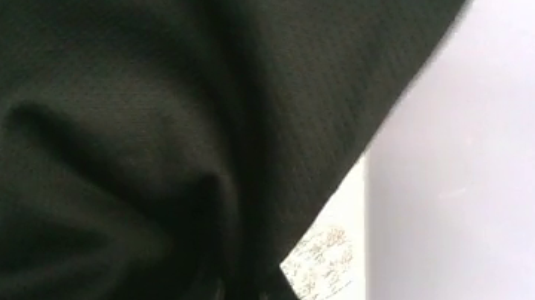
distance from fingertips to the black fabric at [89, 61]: 61mm.
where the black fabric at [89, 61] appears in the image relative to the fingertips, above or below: Above.
